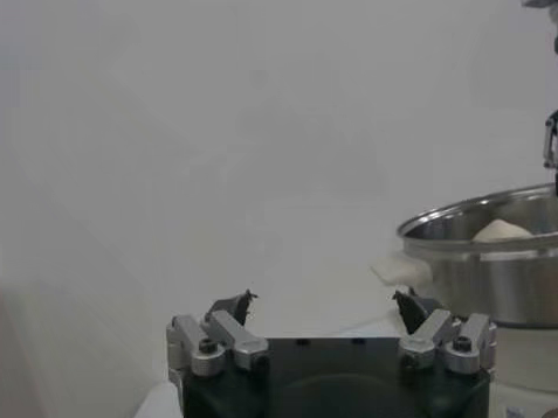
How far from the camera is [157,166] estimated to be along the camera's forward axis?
68.1cm

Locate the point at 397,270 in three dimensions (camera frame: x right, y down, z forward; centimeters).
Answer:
(11.6, 6.0, 37.2)

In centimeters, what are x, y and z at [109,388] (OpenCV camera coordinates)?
(-29.7, 31.5, 68.6)

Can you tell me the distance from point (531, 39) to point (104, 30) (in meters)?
0.806

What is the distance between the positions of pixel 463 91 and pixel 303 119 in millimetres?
325

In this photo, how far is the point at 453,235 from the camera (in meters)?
0.488

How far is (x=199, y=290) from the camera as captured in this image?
693mm

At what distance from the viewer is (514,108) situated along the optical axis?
748mm

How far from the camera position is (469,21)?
0.733 metres

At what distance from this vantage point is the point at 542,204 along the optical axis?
48.4 cm

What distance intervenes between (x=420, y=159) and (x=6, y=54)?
2.408ft

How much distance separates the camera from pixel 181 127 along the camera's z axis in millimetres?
682

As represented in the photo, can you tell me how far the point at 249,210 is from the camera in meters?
0.696

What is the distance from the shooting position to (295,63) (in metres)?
0.697

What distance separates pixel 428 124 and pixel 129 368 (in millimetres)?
709

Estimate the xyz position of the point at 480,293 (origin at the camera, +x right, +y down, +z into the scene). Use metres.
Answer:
(0.165, 0.070, 0.305)

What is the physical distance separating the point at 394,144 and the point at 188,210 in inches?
15.68

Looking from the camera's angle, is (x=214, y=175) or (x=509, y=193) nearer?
(x=509, y=193)

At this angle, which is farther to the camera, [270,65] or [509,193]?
[270,65]

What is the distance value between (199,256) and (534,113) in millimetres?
717
